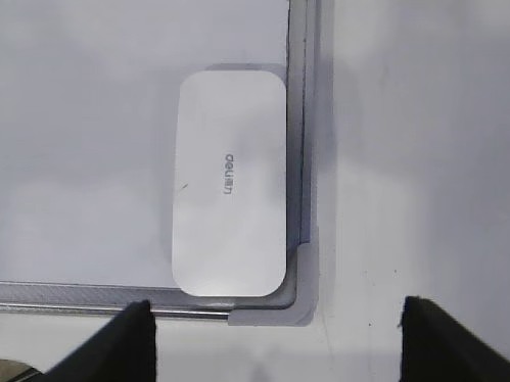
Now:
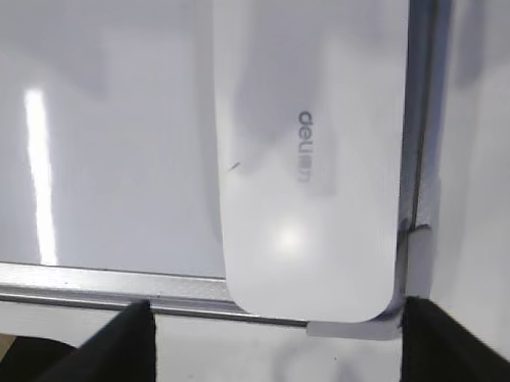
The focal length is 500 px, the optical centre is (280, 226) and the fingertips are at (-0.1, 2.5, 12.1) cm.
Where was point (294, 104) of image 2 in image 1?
[221, 150]
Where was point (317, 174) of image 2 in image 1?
[236, 190]
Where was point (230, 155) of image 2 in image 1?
[181, 179]
